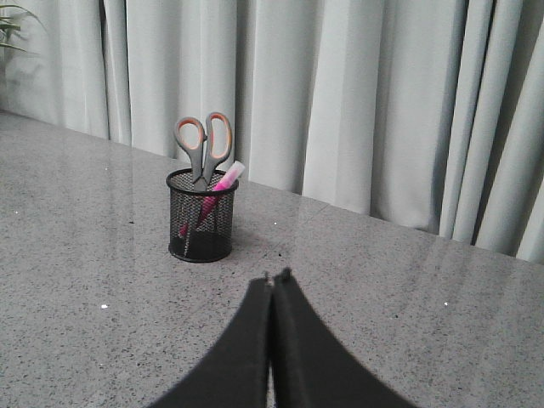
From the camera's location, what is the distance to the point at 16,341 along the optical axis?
0.374 m

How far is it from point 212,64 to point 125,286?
1.472 ft

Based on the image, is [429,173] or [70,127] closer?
[429,173]

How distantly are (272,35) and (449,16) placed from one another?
27.4 cm

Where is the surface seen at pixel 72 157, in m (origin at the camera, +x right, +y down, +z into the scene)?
(-0.406, -0.075, 0.841)

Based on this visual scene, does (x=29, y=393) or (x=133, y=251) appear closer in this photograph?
(x=29, y=393)

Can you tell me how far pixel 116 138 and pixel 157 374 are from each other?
2.355ft

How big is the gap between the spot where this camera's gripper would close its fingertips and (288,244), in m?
0.477

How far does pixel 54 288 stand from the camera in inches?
17.65

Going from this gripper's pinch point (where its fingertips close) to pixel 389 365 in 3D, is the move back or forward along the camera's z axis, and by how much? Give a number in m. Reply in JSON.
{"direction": "forward", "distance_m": 0.273}

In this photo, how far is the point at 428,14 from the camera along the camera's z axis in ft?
2.008

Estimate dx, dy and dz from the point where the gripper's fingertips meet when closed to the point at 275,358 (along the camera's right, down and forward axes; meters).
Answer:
(-0.001, 0.004, -0.026)

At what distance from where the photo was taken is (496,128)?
0.619 m

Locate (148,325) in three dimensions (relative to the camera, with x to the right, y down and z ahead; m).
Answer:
(-0.124, 0.127, 0.407)

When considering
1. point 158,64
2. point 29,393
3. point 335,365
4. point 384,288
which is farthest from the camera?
point 158,64

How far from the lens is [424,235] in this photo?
2.160 ft

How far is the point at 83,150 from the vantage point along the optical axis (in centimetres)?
88.8

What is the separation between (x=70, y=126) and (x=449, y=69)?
870mm

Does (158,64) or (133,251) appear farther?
(158,64)

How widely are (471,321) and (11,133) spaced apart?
3.245 feet

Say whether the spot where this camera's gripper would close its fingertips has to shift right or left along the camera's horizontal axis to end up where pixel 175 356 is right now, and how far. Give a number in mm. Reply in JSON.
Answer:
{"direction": "left", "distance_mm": 90}

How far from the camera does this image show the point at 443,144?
25.45 inches

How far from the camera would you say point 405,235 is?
2.139 ft

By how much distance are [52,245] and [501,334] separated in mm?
538

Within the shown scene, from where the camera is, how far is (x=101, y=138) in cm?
98.2

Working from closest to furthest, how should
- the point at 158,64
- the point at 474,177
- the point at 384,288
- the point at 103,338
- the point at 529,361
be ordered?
the point at 103,338 → the point at 529,361 → the point at 384,288 → the point at 474,177 → the point at 158,64

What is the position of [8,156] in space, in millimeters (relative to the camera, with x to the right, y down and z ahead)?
(-515, -74, 812)
